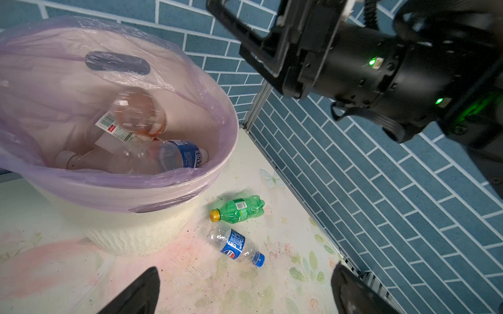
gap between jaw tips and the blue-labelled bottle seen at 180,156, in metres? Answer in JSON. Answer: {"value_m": 0.230}
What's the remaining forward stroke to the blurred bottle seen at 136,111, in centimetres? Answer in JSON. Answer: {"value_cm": 27.6}
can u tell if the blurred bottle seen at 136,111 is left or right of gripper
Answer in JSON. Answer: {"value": "left"}
